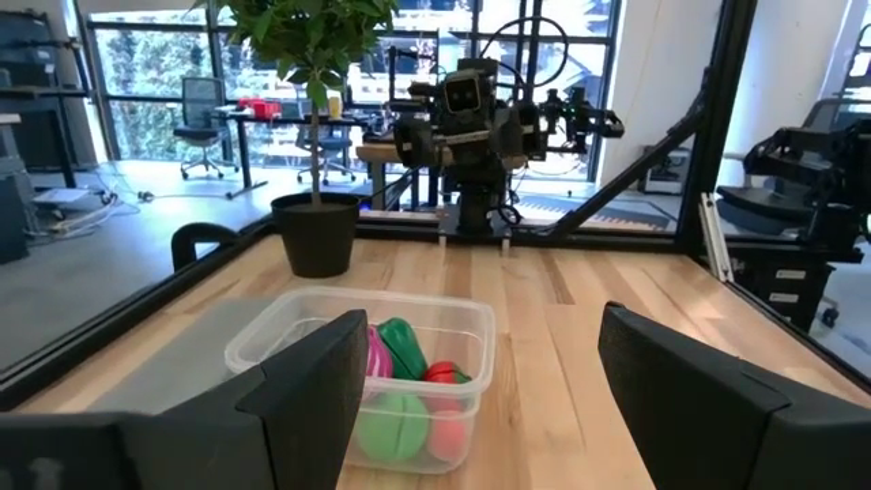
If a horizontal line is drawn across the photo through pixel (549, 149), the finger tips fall below it.
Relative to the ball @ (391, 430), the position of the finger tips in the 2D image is higher.
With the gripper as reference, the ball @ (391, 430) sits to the left.
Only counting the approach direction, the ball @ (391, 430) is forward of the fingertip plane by 12 cm.
